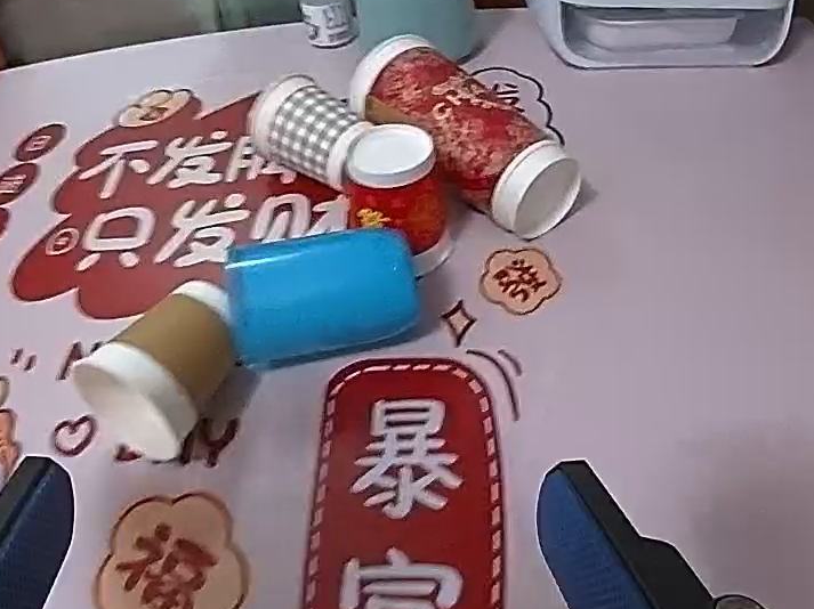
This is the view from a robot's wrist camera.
Input: How wide is the brown paper cup near (150, 381) from the gripper's point of view?
A. 3.1cm B. 6.0cm
Output: B
Input: How wide is the blue cup near (321, 293) from the gripper's point of view?
A. 13.2cm B. 6.7cm
Output: B
Input: Find the real distance, not the image one, between the blue cup near (321, 293) and the small bottle near (328, 15).
A. 76.4cm B. 40.7cm
Output: B
Input: How long is the blue cup near (321, 293), as best you can tell?
A. 3.3cm B. 10.2cm C. 4.8cm D. 7.0cm
Output: B
